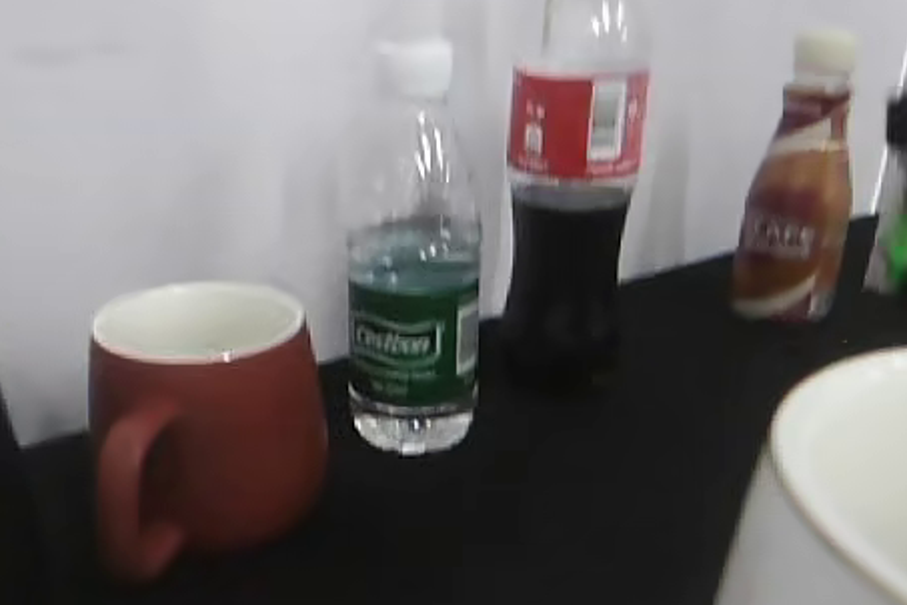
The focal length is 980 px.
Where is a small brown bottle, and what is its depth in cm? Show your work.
Pixel: (799, 181)
Opposite edges: (777, 319), (832, 30)
Apparent size = sqrt((832 - 777)**2 + (319 - 30)**2) = 294 px
Real size ~ 14.5 cm
Distance = focal length * real size / apparent size = 980 * 14.5 / 294 = 48.3 cm
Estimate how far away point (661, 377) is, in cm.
47.8
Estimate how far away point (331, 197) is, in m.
0.51
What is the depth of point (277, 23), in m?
0.46
